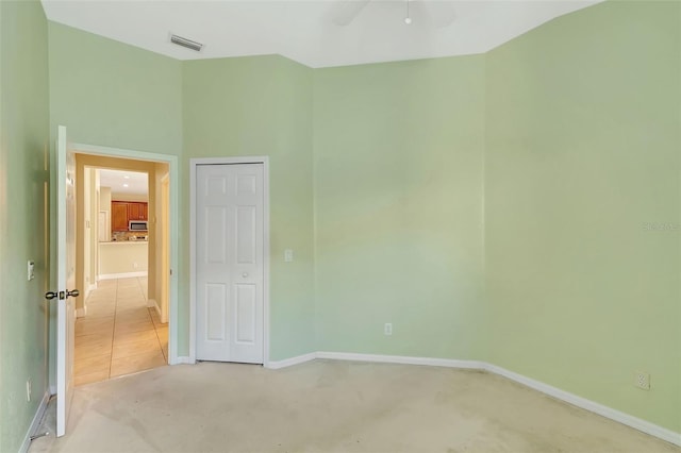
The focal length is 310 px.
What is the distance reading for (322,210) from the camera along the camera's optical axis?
3260 mm

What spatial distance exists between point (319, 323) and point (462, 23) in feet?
10.3

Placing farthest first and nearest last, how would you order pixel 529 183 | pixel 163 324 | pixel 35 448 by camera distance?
pixel 163 324 > pixel 529 183 > pixel 35 448

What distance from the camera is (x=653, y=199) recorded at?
6.88ft

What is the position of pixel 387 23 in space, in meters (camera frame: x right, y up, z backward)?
(0.41, 1.77, -2.67)

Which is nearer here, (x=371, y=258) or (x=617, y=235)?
(x=617, y=235)

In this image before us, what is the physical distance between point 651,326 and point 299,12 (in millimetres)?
3509

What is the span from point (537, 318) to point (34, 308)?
3942mm

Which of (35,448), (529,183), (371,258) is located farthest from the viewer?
(371,258)

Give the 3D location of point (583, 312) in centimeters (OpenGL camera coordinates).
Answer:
(193, -68, -243)

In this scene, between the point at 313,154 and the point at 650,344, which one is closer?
the point at 650,344

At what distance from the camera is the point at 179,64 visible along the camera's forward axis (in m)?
3.08

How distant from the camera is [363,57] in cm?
310

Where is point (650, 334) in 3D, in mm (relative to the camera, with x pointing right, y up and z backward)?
(2153, -750, -2127)

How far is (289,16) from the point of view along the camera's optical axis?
8.35 ft

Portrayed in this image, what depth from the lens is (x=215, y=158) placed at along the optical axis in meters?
3.08

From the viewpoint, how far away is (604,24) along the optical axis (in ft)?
7.50

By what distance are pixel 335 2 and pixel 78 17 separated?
84.5 inches

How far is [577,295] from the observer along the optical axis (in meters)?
2.46

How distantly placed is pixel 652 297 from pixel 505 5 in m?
2.42

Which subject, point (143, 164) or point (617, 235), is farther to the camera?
point (143, 164)

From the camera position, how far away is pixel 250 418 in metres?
2.24

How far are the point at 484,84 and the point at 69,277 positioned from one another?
3.97 meters
